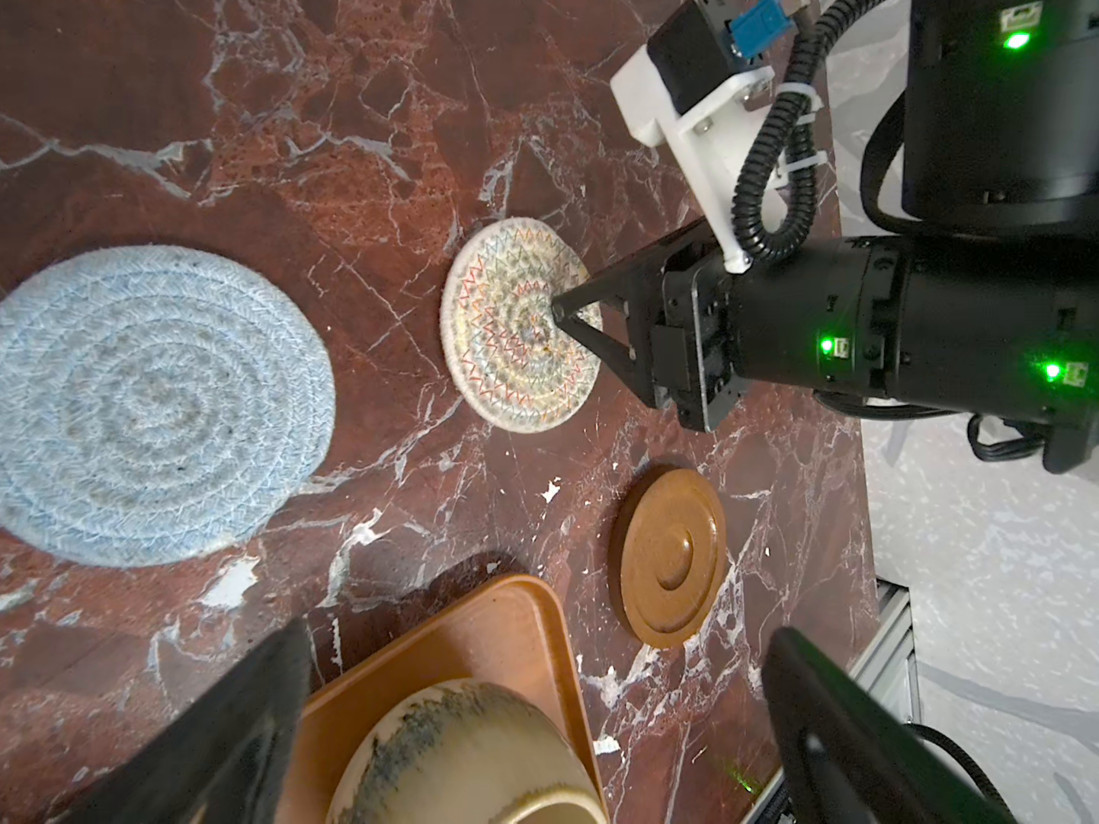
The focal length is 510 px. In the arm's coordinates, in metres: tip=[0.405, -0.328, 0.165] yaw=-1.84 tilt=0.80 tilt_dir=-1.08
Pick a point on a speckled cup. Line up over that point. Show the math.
Speckled cup: at (462, 755)
Spot straight below the gripper: (312, 510)
Offset right in the picture ≈ 0.035 m
Offset up in the picture ≈ -0.072 m
Picture right, in the arm's axes = (cos(yaw), sin(yaw)) = (cos(-1.84), sin(-1.84)) = (-0.266, -0.964)
Picture up, in the arm's axes = (-sin(yaw), cos(yaw)) = (0.964, -0.266)
Move = offset right * picture right + offset up * picture up = 0.035 * (-0.266, -0.964) + (-0.072) * (0.964, -0.266) = (-0.079, -0.015) m
Target = tip + move = (0.405, -0.328) + (-0.079, -0.015) = (0.326, -0.343) m
Distance to move = sqrt((-0.079)^2 + (-0.015)^2) = 0.080 m
Lined up already (within 0.02 m)? 0.080 >= 0.02, so no
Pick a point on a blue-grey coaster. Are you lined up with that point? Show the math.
Blue-grey coaster: at (142, 397)
Spot straight below the gripper: (312, 510)
Offset right in the picture ≈ -0.057 m
Offset up in the picture ≈ 0.044 m
Picture right, in the arm's axes = (cos(yaw), sin(yaw)) = (cos(-1.84), sin(-1.84)) = (-0.266, -0.964)
Picture up, in the arm's axes = (-sin(yaw), cos(yaw)) = (0.964, -0.266)
Move = offset right * picture right + offset up * picture up = -0.057 * (-0.266, -0.964) + 0.044 * (0.964, -0.266) = (0.058, 0.043) m
Target = tip + move = (0.405, -0.328) + (0.058, 0.043) = (0.463, -0.285) m
Distance to move = sqrt(0.058^2 + 0.043^2) = 0.072 m
Lined up (within 0.02 m)? 0.072 >= 0.02, so no
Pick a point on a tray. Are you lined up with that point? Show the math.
Tray: at (498, 638)
Spot straight below the gripper: (312, 510)
Offset right in the picture ≈ 0.093 m
Offset up in the picture ≈ -0.073 m
Picture right, in the arm's axes = (cos(yaw), sin(yaw)) = (cos(-1.84), sin(-1.84)) = (-0.266, -0.964)
Picture up, in the arm's axes = (-sin(yaw), cos(yaw)) = (0.964, -0.266)
Move = offset right * picture right + offset up * picture up = 0.093 * (-0.266, -0.964) + (-0.073) * (0.964, -0.266) = (-0.095, -0.070) m
Target = tip + move = (0.405, -0.328) + (-0.095, -0.070) = (0.310, -0.398) m
Distance to move = sqrt((-0.095)^2 + (-0.070)^2) = 0.118 m
Lined up (within 0.02 m)? 0.118 >= 0.02, so no
